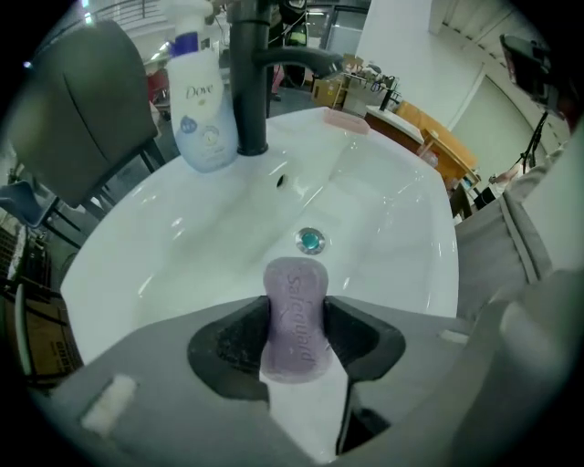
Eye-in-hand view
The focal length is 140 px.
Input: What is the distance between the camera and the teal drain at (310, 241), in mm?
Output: 260 mm
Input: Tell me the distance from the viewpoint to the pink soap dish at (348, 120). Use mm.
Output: 289 mm
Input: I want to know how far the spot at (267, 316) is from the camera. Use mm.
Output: 83 mm
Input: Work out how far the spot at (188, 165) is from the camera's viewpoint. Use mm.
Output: 142 mm
